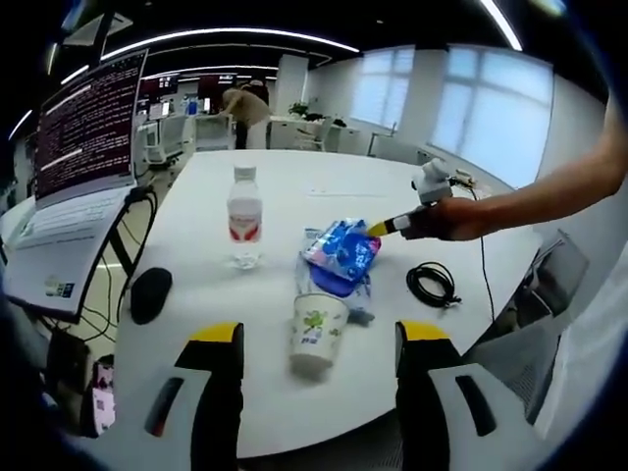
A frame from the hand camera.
### If the camera's far clipping plane were pulled steadily inward, which of the black mouse or the blue packet at pixel (345, 252) would get clipped first?
the blue packet

### If the blue packet at pixel (345, 252) and the black mouse swapped places, which one would move rightward in the picture, the black mouse or the blue packet at pixel (345, 252)?
the black mouse

### If this photo is mirrored horizontally, which side of the paper cup will the black mouse be on, right or left?
right

### If a background remover erased everything farther away than the nearer of the black mouse and the blue packet at pixel (345, 252), would the black mouse survive?
yes

